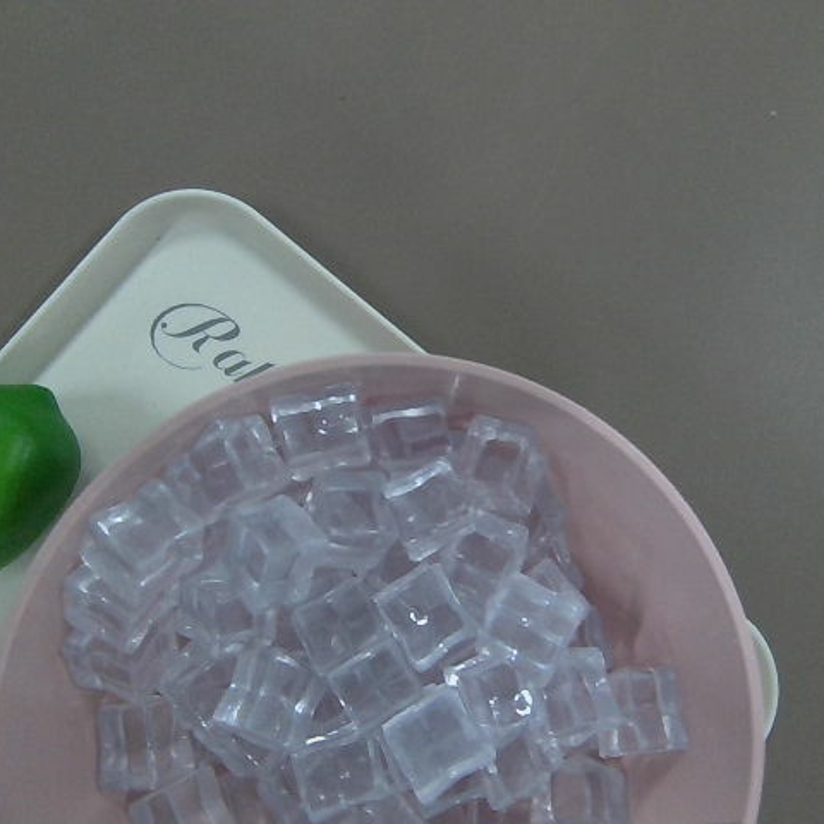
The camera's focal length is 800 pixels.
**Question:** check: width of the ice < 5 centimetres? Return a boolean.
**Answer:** True

